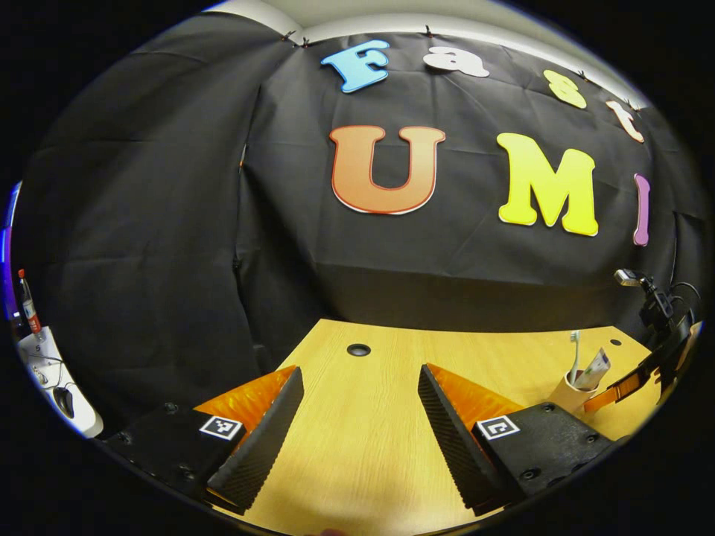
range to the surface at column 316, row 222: 61.0 centimetres
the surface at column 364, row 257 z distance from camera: 59.9 centimetres
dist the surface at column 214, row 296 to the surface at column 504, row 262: 79.4 centimetres
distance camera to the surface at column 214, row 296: 56.9 centimetres
